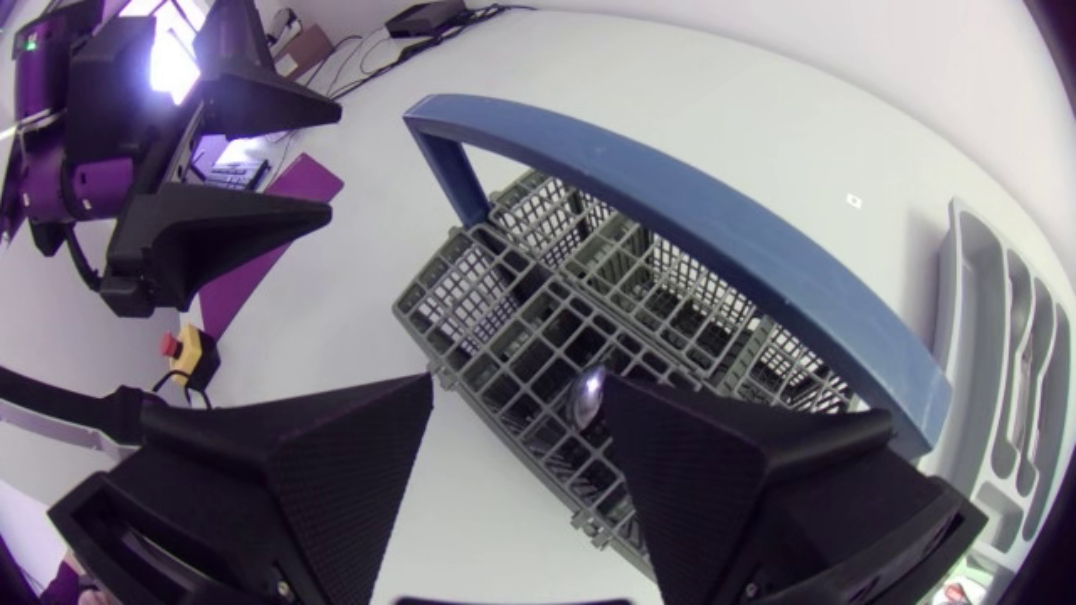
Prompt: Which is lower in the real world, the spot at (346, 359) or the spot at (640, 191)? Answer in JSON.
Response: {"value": "spot at (346, 359)"}

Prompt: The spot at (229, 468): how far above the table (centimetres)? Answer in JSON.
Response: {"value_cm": 24.5}

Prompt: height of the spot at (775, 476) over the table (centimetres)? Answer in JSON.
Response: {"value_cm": 22.4}

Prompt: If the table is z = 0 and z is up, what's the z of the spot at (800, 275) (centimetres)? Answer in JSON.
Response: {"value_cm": 21.7}

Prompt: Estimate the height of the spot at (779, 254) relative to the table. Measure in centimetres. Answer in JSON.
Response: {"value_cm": 21.8}

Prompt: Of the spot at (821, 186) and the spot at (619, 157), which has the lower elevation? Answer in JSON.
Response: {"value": "spot at (821, 186)"}

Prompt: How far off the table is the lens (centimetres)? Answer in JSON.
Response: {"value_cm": 27.8}

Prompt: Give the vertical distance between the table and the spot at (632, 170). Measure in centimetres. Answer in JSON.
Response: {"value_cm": 22.0}

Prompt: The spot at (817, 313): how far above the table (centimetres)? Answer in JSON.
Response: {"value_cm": 21.6}

